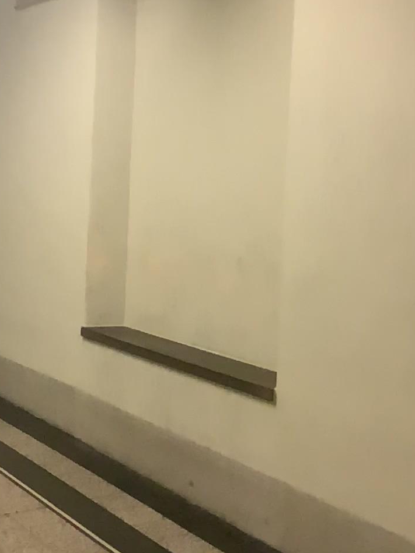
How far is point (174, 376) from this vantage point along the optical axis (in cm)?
491

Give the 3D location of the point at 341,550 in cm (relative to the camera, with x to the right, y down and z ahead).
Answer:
(54, 111, 388)

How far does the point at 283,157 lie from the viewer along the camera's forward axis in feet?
14.0

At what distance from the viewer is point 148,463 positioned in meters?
5.07

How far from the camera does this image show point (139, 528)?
4.27m

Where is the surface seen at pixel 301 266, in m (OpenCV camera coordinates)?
(0.41, -0.04, 4.04)

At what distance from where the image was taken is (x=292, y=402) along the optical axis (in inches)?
163

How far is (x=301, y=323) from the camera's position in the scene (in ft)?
13.3

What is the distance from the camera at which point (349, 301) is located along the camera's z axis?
382cm

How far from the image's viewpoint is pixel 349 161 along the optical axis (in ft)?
12.5

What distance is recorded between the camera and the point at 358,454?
12.5ft
